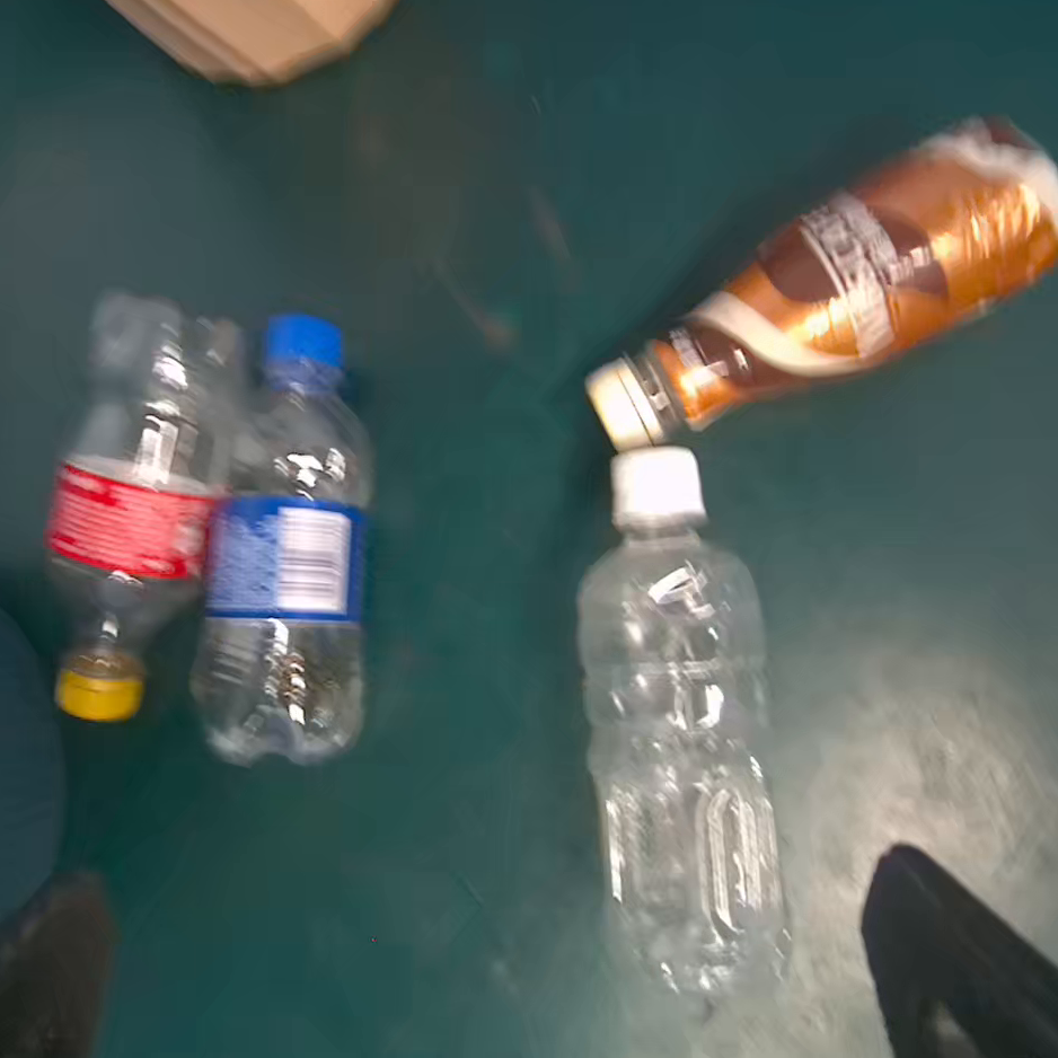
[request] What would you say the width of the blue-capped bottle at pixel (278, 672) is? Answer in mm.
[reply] 55 millimetres
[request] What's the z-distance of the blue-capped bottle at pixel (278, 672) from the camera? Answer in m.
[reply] 0.260 metres
